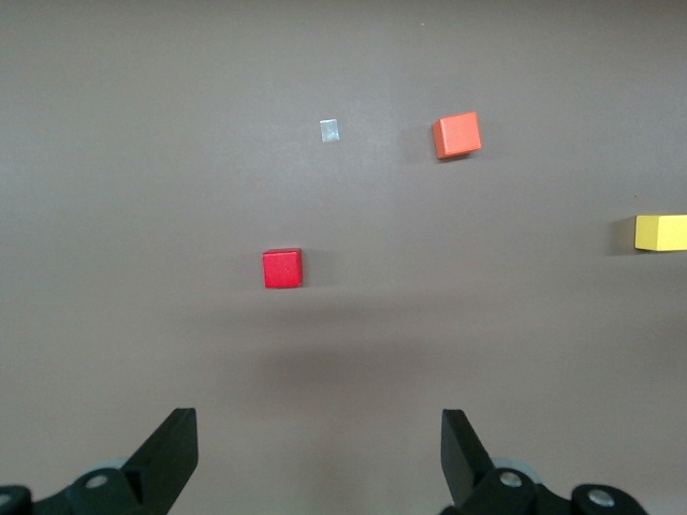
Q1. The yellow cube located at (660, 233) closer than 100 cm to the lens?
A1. Yes.

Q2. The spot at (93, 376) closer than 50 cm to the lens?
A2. No.

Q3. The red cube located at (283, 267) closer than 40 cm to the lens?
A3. No.

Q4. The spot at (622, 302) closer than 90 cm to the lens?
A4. Yes.

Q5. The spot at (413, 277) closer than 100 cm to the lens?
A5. Yes.

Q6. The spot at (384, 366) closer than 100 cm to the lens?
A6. Yes.

